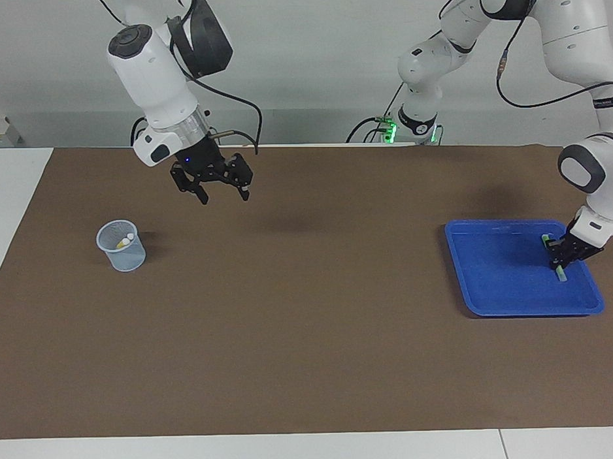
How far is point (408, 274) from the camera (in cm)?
99.2
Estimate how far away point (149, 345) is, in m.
0.878
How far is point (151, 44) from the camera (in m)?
0.559
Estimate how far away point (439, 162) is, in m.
1.206
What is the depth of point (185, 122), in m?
0.636
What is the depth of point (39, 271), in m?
0.974
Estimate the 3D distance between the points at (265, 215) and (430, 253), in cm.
44.5
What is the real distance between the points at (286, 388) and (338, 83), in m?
1.400
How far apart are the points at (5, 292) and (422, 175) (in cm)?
112.0
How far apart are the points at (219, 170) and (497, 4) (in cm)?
66.4
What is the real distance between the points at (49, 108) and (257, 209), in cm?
135.8
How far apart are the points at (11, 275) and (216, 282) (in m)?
0.495
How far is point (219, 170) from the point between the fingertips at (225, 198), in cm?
9.6
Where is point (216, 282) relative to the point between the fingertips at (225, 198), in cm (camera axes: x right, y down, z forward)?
-5.0, 19.3, 15.0
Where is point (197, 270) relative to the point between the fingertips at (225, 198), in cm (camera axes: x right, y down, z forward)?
-10.2, 16.7, 16.9
